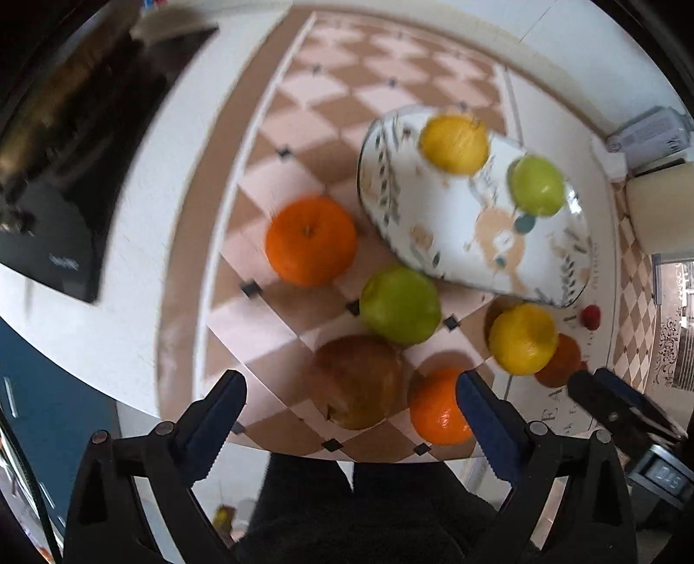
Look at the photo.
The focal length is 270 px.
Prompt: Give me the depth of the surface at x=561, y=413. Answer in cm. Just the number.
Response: 23

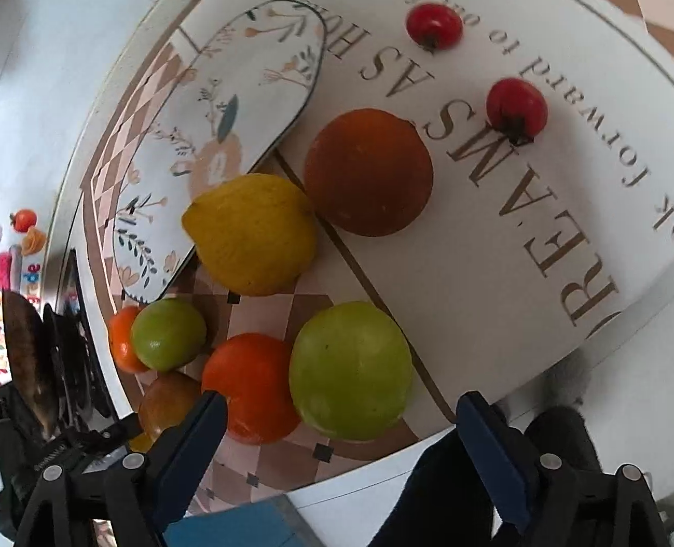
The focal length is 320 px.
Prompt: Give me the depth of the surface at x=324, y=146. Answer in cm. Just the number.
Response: 12

